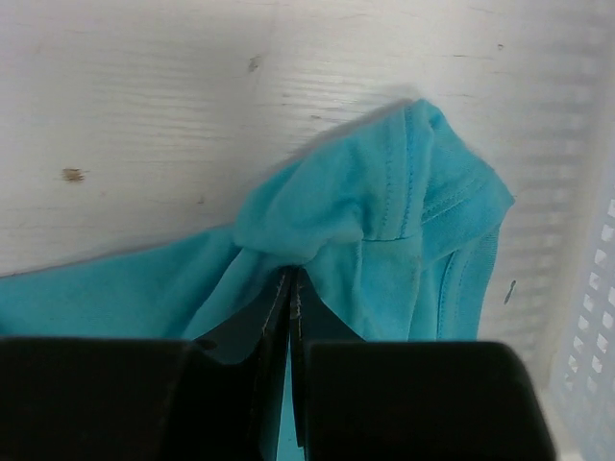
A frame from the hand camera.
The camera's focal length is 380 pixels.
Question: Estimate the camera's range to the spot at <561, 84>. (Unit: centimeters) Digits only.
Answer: 14.8

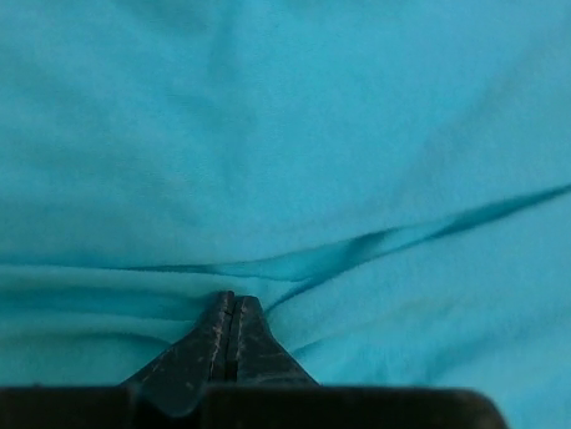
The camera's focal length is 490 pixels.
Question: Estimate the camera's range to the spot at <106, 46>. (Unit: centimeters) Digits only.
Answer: 13.6

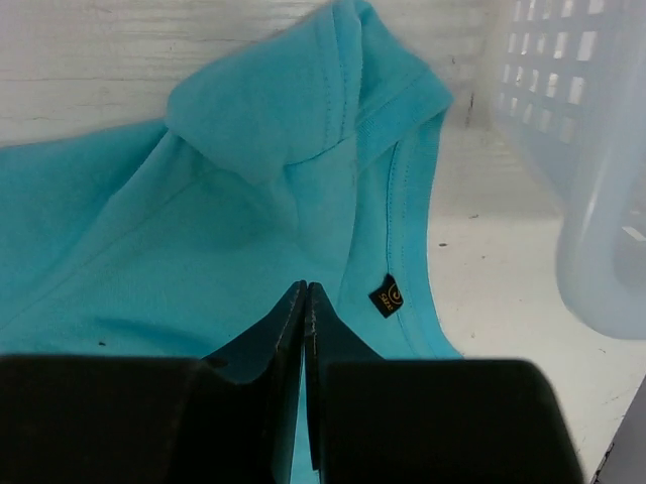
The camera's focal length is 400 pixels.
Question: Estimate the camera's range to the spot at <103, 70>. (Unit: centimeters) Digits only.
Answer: 14.6

